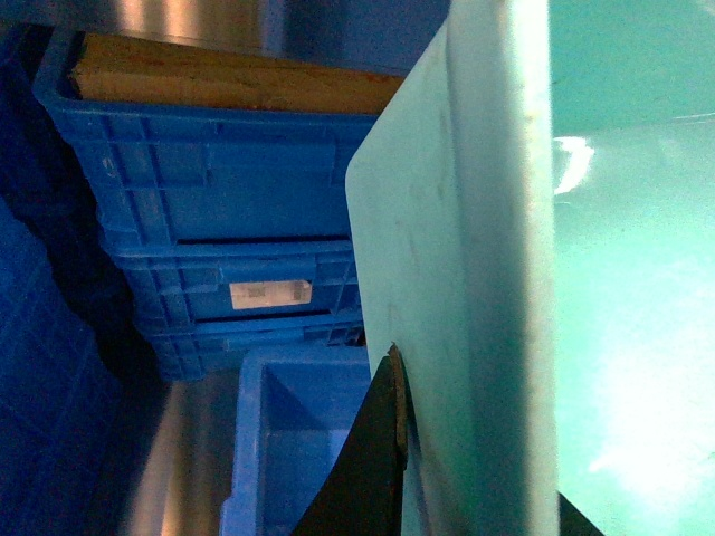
Between the spot at <396, 348> and the spot at <69, 355>, which is further from where the shot was taken? Answer in a sentence.
=> The spot at <69, 355> is more distant.
For the spot at <618, 135> and the spot at <457, 391>, how much farther from the camera is the first? Tell me briefly.
=> 0.092 meters more distance.
distance the spot at <618, 135> and the spot at <292, 155>
Answer in a sentence.
=> The distance is about 0.253 meters.
